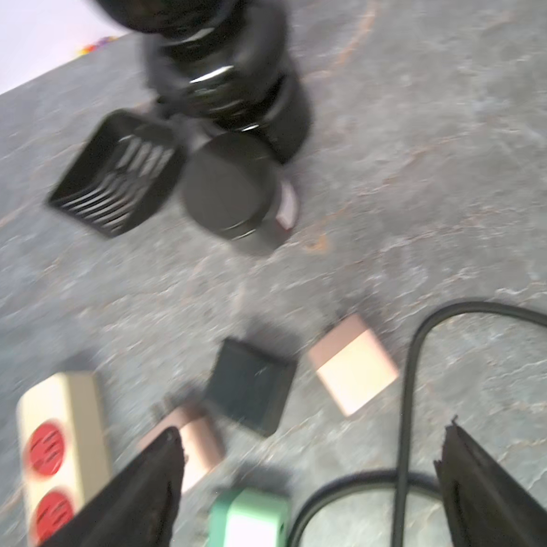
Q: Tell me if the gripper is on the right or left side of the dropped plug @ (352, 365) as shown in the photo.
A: left
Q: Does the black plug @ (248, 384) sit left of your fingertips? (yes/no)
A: yes
